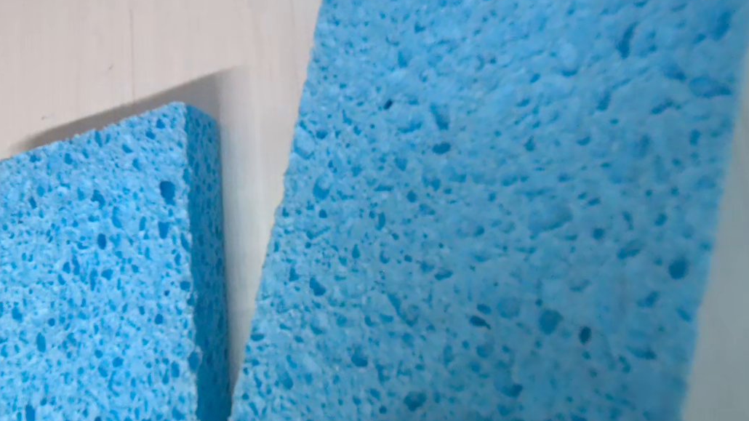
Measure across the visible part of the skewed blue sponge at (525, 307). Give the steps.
Physical span: about 8.0 cm
Edge pixels: (266, 261), (694, 338)
Apparent span = sqrt((694 - 266)^2 + (338 - 261)^2) = 435 px
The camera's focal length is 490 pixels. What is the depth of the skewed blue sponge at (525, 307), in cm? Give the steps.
Depth = focal length * physical span / apparent span = 490 * 8.0 / 435 = 9.0 cm
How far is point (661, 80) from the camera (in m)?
0.090
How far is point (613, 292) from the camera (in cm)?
8.6
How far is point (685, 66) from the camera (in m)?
0.089
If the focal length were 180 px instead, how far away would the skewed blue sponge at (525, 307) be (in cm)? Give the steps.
Depth = focal length * physical span / apparent span = 180 * 8.0 / 435 = 3.3 cm
